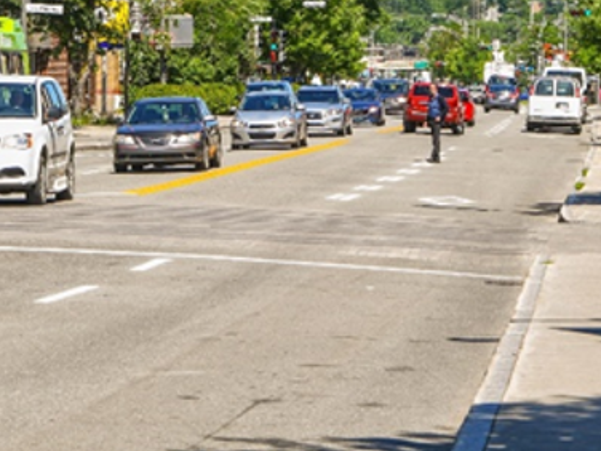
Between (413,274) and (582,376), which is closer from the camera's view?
(582,376)

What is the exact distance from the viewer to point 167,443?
11519mm

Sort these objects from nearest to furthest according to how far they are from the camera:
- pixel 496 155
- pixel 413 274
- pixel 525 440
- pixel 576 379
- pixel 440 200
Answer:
pixel 525 440 < pixel 576 379 < pixel 413 274 < pixel 440 200 < pixel 496 155

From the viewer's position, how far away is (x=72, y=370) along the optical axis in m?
14.5

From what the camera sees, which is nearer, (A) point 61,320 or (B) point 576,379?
(B) point 576,379

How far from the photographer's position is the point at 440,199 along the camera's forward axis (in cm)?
3905

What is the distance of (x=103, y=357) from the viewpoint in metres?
15.2

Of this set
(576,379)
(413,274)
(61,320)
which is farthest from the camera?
(413,274)

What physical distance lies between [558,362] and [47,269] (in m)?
8.40

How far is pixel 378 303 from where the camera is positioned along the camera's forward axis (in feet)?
65.6

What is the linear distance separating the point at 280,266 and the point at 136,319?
5842mm

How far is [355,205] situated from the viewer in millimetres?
36103

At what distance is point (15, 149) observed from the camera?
3358 cm

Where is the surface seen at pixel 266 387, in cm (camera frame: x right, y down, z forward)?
(-20, 96, 1397)

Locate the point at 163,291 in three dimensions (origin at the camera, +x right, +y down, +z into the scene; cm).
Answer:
(-118, 58, 2040)

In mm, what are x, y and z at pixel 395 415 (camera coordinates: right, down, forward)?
(521, 1039, 12962)

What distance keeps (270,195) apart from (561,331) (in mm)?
21477

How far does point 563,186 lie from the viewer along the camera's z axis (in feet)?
148

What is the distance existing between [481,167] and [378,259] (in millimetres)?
29084

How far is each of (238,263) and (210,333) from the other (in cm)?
691

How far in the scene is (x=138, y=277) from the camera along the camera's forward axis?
21735mm

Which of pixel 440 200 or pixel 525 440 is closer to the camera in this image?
pixel 525 440

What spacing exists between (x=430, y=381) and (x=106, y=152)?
49.2 meters
